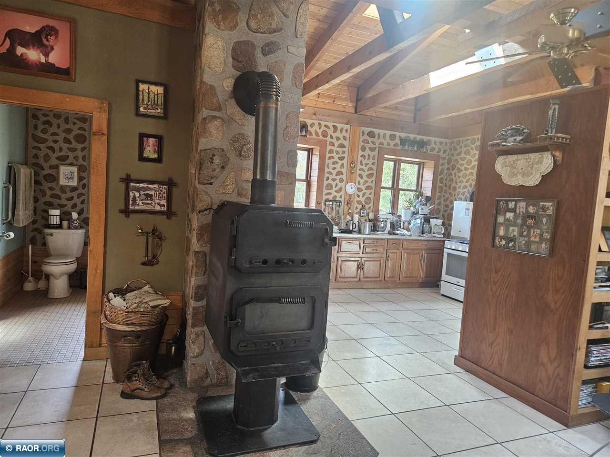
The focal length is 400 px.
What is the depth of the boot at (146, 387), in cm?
278.1
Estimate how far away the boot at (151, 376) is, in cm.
289.2
